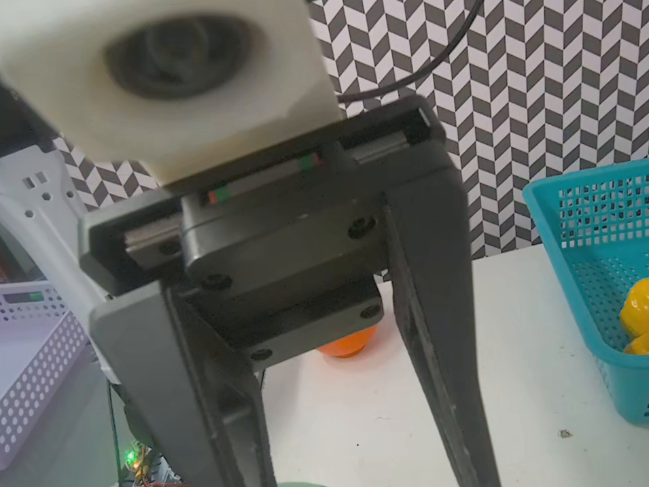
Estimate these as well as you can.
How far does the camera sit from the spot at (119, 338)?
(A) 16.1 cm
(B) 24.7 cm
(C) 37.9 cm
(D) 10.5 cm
D

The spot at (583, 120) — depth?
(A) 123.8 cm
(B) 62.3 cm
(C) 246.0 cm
B

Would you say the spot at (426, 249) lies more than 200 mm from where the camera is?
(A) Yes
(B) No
B

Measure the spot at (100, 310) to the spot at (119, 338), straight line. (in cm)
0.8 cm

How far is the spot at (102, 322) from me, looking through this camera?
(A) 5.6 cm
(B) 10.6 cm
B

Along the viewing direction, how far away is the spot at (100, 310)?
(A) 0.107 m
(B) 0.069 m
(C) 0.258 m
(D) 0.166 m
A

